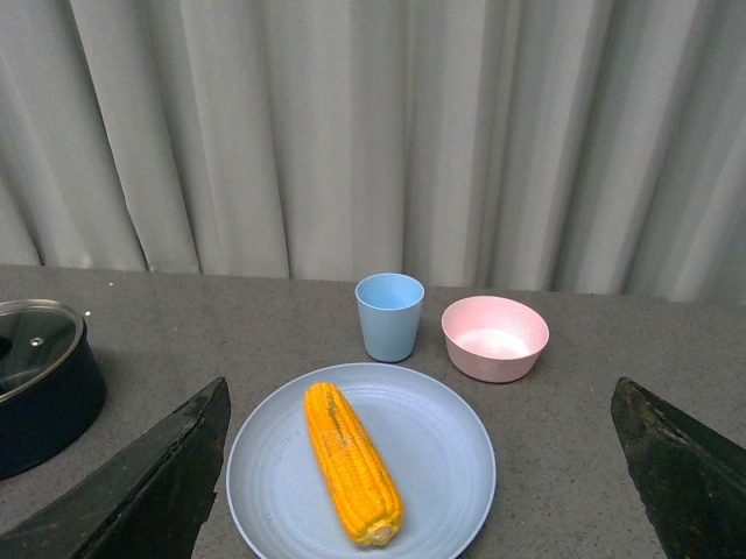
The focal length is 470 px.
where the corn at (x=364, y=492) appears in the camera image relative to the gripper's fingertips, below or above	below
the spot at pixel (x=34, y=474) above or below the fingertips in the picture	below
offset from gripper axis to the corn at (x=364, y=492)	left by 0.6 inches, down by 9.1 inches
